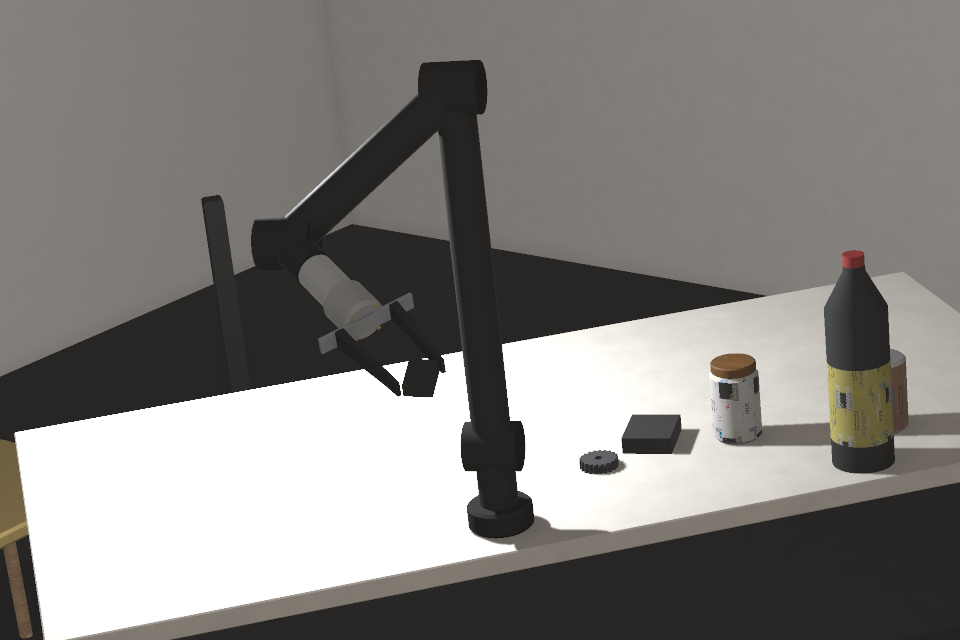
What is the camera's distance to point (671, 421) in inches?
137.67

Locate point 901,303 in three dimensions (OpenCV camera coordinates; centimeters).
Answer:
(70.0, -2.7, 393.2)

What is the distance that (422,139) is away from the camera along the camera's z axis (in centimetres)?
305.1

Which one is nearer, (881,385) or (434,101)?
(434,101)

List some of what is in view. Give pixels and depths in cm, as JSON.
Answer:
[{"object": "box", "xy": [651, 434], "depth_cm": 345.9}, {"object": "jar", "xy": [735, 399], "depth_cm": 342.6}]

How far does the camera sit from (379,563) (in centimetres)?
320.6

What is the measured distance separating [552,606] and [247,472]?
1.63 metres

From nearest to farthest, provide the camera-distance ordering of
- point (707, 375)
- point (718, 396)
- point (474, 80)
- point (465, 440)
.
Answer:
point (474, 80), point (465, 440), point (718, 396), point (707, 375)

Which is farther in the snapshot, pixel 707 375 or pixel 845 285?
pixel 707 375

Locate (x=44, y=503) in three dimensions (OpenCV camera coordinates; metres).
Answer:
(-0.646, 0.272, 3.513)

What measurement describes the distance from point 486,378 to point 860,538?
2228 millimetres

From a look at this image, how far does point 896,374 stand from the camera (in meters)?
3.40

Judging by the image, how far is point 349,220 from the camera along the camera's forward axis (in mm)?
7729

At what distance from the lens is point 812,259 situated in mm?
6562

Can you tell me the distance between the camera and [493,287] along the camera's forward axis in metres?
3.15

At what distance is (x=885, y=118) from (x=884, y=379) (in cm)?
307.6

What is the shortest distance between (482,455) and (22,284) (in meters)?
3.77

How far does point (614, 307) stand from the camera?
6745mm
